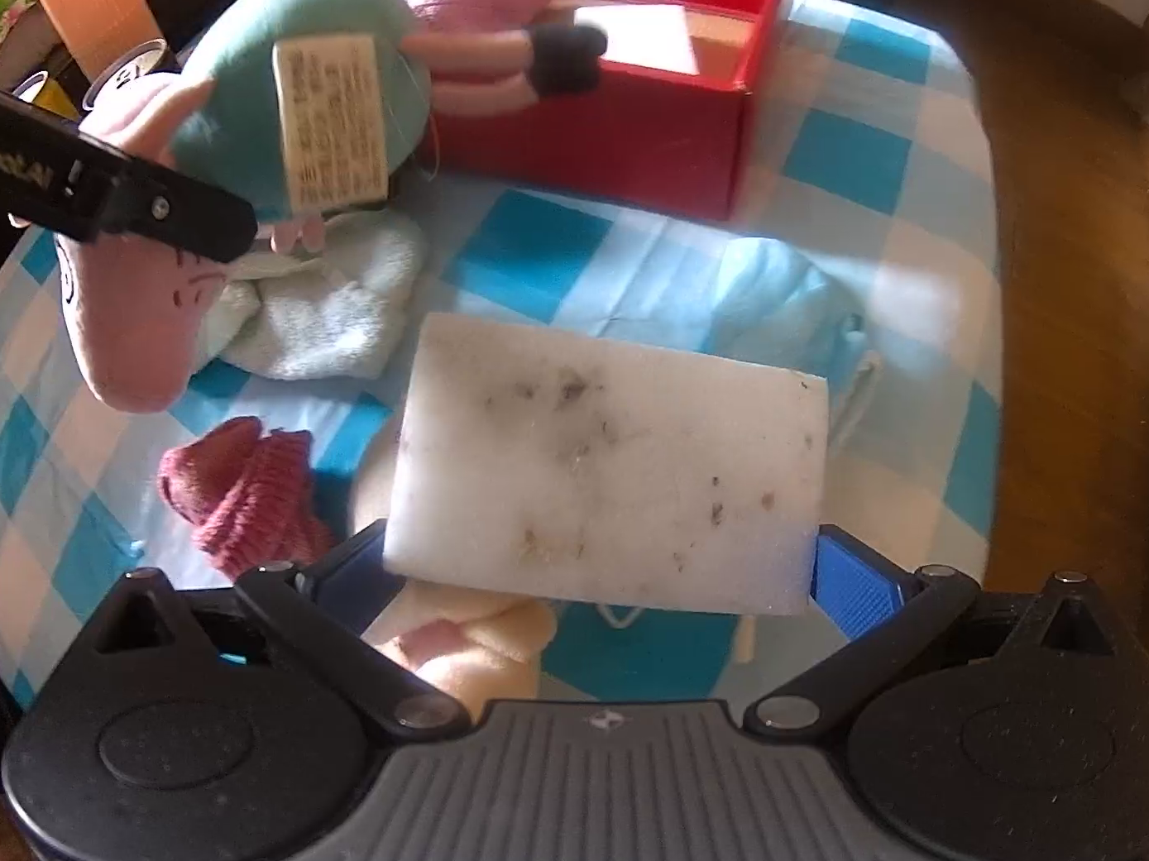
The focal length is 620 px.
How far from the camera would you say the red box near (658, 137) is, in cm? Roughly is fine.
Approximately 21 cm.

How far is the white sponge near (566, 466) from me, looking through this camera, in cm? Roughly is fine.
Approximately 12 cm.

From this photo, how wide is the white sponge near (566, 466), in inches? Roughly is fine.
Approximately 2 in.

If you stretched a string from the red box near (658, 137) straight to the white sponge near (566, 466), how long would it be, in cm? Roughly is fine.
Approximately 14 cm.

